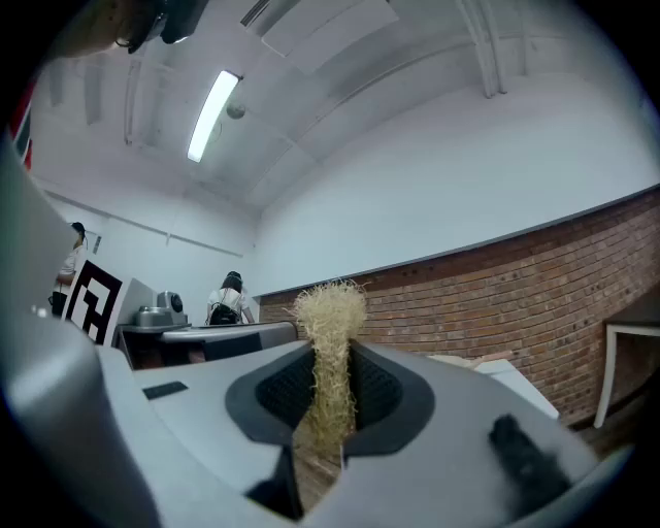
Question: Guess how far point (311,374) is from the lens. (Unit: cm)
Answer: Around 9.5 cm.

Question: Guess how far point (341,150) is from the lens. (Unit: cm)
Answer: Around 185.2 cm.

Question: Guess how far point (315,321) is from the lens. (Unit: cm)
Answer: Around 10.4 cm.

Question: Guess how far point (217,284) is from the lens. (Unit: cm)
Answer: Around 217.2 cm.

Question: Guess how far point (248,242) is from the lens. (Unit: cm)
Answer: Around 279.9 cm.

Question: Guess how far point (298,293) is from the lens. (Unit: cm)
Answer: Around 191.0 cm.

